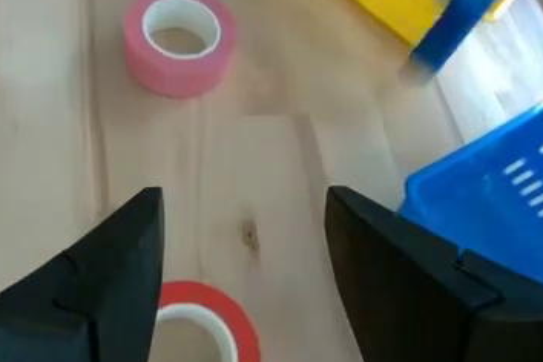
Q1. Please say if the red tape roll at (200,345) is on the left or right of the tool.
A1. left

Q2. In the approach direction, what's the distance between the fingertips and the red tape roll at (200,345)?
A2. about 7.6 cm

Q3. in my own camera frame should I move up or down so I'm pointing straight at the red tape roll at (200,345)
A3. down

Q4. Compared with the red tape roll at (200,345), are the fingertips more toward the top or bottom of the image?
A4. top

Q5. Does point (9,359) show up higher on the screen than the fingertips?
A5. no

